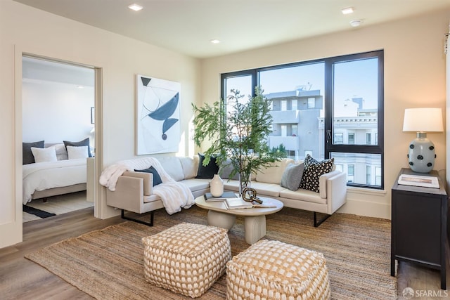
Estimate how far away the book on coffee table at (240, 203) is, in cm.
306.4
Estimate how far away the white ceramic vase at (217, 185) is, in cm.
332.8
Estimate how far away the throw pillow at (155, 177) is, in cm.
399.6
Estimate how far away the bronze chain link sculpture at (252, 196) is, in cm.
325.4
